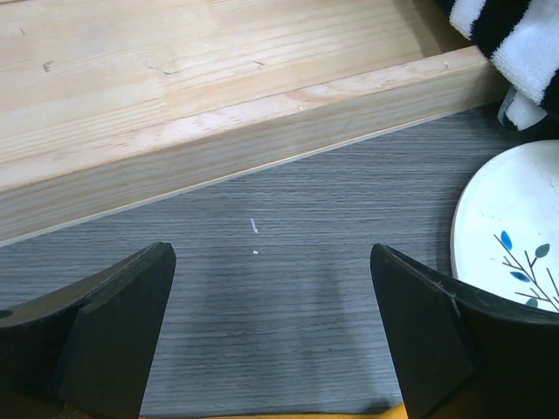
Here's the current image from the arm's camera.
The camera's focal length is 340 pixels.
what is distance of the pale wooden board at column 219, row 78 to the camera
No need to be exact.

Around 26 cm

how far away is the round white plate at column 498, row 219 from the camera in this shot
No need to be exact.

Around 22 cm

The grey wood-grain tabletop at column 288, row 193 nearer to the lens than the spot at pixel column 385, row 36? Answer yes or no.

Yes

